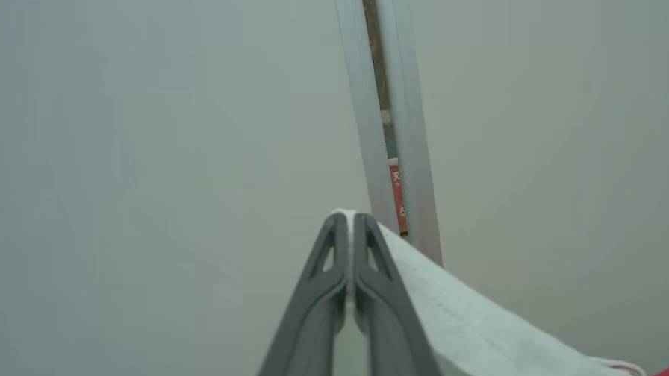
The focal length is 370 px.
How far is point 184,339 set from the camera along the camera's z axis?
0.41 metres

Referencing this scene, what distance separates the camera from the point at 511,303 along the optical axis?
0.46m

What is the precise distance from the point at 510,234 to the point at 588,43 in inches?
9.47

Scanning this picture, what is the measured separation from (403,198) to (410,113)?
0.09m

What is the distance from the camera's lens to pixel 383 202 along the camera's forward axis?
1.327 feet

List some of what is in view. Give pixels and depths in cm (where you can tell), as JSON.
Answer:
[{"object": "garment", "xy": [517, 368]}, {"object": "pale wall", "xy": [85, 174], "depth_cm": 36.3}]

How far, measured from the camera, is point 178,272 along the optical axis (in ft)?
1.31

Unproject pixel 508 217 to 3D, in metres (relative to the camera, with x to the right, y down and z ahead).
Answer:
(0.214, 0.036, 0.439)

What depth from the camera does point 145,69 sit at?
34.6 cm

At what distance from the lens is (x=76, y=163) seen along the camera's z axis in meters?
0.36

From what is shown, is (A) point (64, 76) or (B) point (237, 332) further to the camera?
(B) point (237, 332)

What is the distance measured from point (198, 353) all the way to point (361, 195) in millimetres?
267

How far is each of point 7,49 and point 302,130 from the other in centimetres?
28.1

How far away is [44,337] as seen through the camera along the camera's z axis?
38.5cm

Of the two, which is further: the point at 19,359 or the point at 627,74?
the point at 627,74

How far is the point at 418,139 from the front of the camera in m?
0.40

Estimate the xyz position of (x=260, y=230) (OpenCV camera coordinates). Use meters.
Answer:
(-0.082, 0.047, 0.403)

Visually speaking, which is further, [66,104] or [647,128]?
[647,128]
